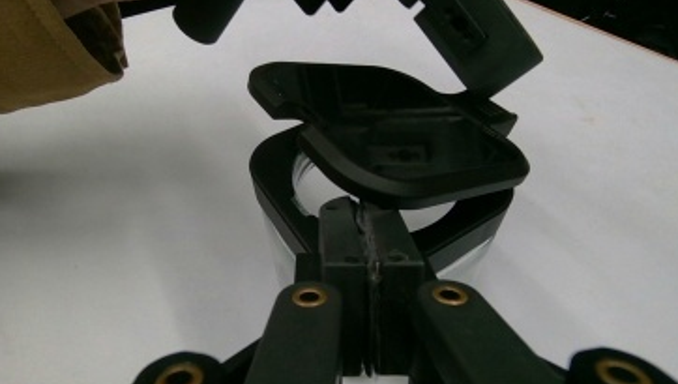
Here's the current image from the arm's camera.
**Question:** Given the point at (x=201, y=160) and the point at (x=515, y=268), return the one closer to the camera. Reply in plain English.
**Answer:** Between the point at (x=201, y=160) and the point at (x=515, y=268), the one that comes first in depth is the point at (x=515, y=268).

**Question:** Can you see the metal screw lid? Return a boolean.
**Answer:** false

